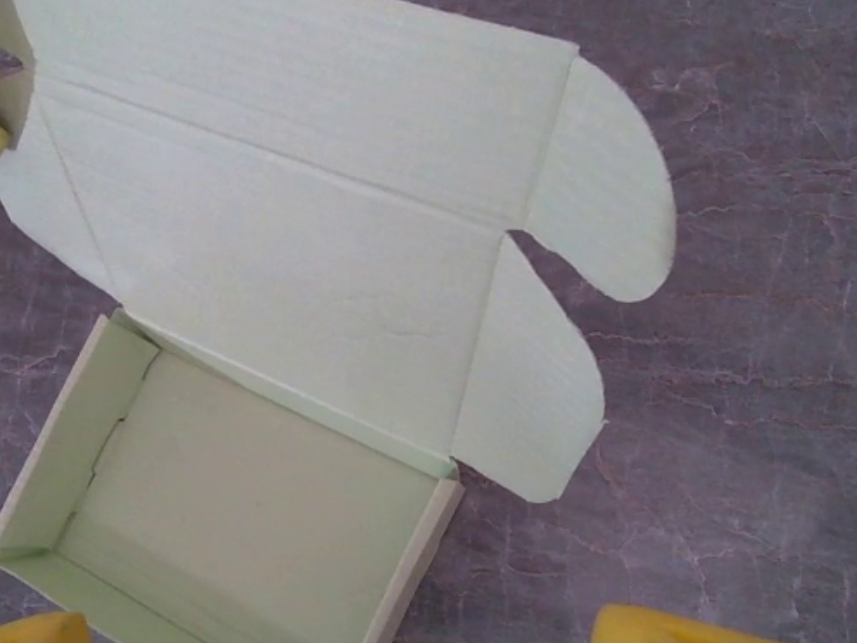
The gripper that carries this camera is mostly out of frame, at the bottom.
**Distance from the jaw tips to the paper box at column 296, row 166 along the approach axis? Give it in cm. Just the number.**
9.1

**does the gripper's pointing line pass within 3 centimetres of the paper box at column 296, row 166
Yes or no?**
No.

